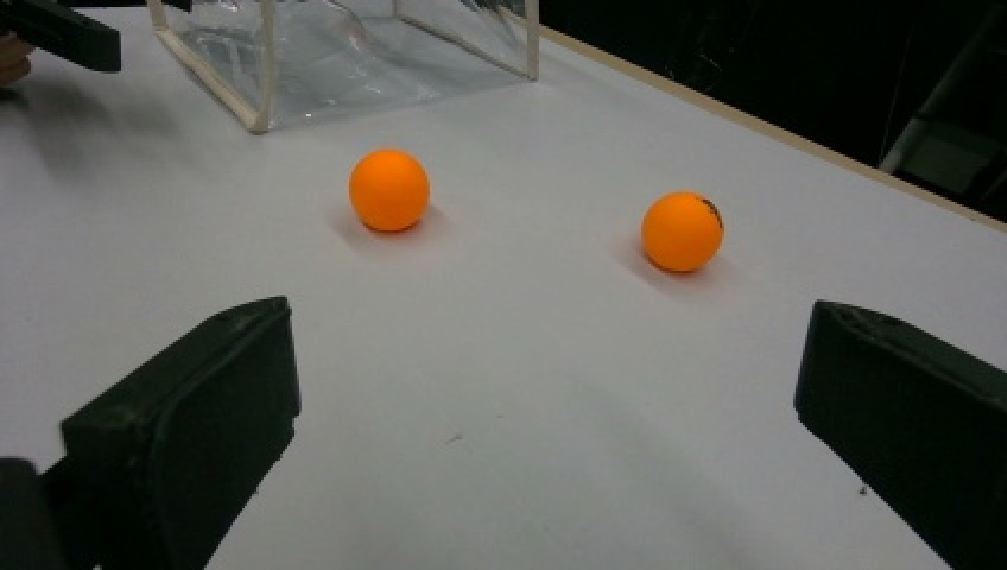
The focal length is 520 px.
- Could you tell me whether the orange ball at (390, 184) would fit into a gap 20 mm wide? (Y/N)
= N
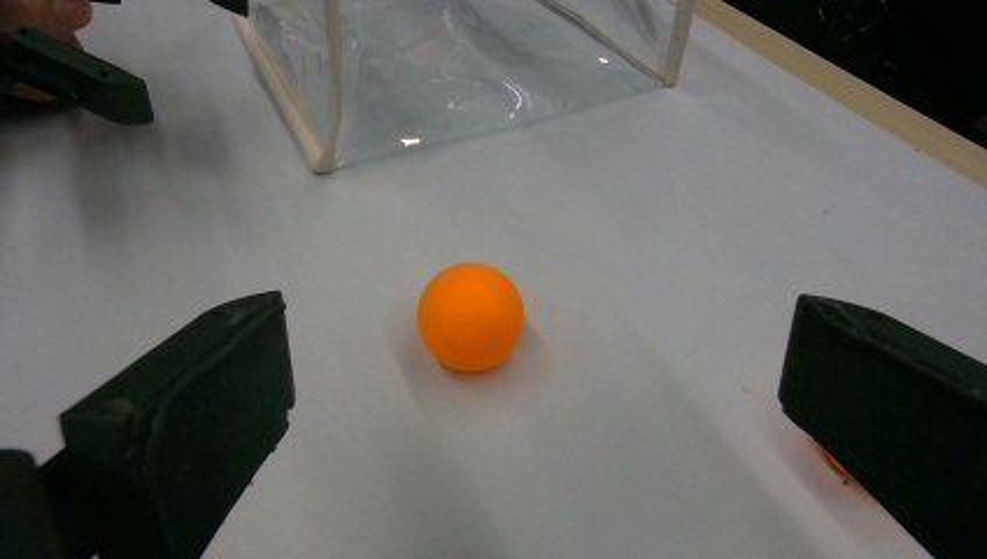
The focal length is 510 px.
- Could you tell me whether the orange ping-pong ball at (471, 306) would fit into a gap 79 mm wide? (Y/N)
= Y
